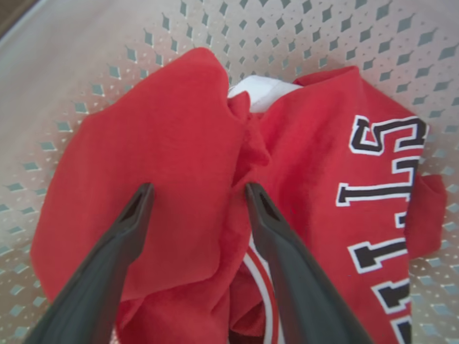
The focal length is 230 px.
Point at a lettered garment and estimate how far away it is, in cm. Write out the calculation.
Location: (322, 158)
Edge pixels: (46, 195), (446, 195)
Apparent size = 446 - 46 = 400 px
Real size ≈ 23.5 cm
Distance from the camera = focal length · real size / apparent size = 230 · 23.5 / 400 = 13.5 cm
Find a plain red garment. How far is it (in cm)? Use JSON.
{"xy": [150, 144], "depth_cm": 11.6}
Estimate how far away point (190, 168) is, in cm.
11.0
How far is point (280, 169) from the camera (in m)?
0.128
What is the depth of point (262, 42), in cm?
16.4
